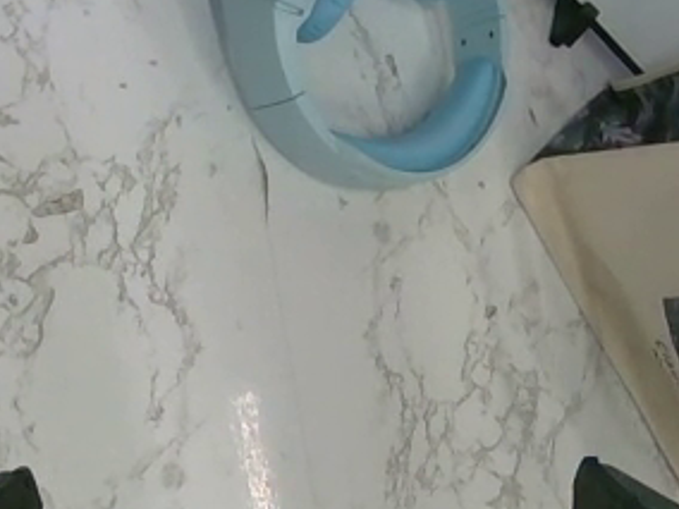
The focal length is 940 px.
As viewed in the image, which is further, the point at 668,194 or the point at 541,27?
the point at 541,27

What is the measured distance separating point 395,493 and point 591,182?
0.779ft

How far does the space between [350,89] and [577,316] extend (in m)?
0.227

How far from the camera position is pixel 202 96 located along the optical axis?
487 mm

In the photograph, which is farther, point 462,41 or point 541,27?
point 541,27

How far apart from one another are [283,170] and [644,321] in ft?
0.887

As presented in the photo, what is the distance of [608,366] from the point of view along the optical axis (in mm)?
657

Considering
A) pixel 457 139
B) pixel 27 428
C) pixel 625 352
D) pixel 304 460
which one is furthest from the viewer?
pixel 625 352

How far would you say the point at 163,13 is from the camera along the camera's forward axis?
0.484 meters

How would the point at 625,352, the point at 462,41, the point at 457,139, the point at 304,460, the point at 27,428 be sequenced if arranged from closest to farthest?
the point at 27,428, the point at 304,460, the point at 457,139, the point at 462,41, the point at 625,352

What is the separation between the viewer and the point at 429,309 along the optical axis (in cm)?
55.8

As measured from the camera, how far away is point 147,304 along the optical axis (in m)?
0.441

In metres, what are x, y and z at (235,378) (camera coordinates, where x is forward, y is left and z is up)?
(0.462, 0.052, -0.062)

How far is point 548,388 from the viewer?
61.3 centimetres

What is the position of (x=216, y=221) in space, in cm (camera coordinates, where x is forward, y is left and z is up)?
(47.6, 6.2, 1.6)

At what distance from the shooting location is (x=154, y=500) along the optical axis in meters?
0.420

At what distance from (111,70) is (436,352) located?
242mm

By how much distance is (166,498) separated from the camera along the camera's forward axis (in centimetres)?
42.4

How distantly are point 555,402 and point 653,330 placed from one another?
80mm

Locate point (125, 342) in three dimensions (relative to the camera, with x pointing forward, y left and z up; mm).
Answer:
(429, 99, -41)

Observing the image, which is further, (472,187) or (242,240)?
(472,187)

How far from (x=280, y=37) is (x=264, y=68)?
20 mm

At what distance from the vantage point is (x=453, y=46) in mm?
601
